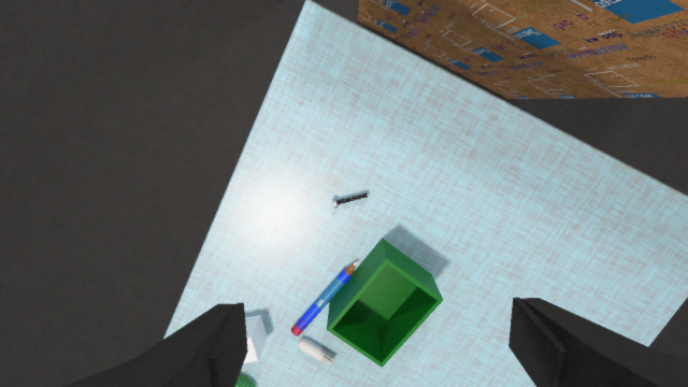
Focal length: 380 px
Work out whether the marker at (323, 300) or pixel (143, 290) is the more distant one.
pixel (143, 290)
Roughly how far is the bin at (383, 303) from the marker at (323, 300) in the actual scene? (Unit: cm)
7 centimetres
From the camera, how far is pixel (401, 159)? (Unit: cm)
41 centimetres
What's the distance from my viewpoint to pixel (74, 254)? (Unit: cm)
141 centimetres
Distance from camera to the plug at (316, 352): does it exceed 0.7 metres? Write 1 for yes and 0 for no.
0
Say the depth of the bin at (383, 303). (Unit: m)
0.45 metres
